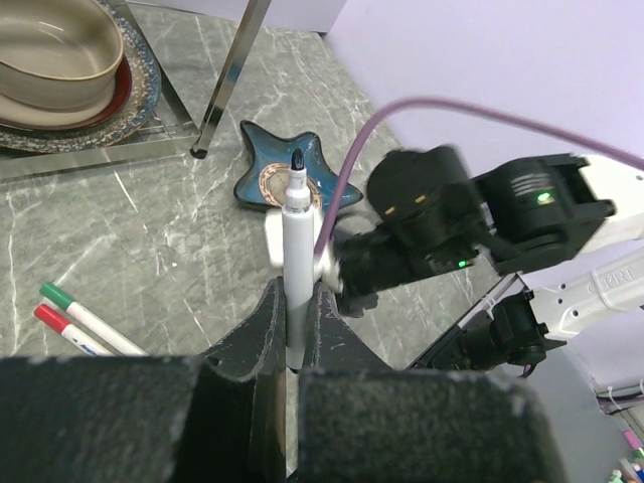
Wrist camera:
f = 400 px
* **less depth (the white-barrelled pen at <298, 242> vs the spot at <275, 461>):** The spot at <275, 461>.
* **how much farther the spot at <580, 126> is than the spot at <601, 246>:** 38.1 centimetres.
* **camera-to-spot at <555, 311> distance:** 48.8 centimetres.
